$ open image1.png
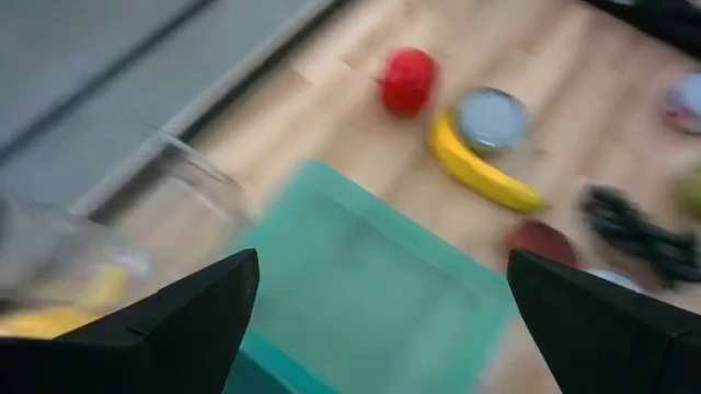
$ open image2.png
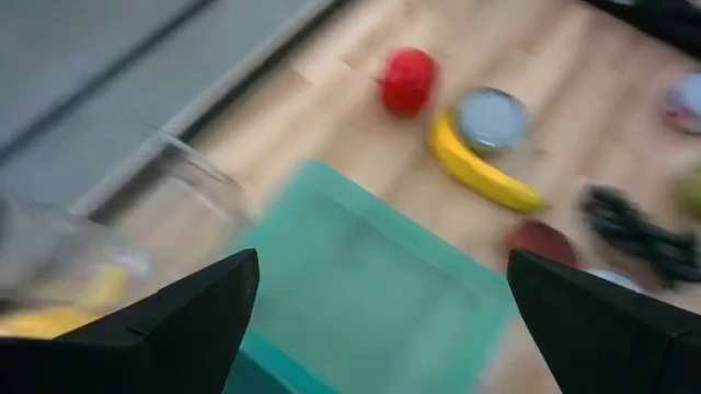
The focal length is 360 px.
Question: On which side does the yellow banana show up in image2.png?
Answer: right

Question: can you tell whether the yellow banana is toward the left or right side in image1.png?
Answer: right

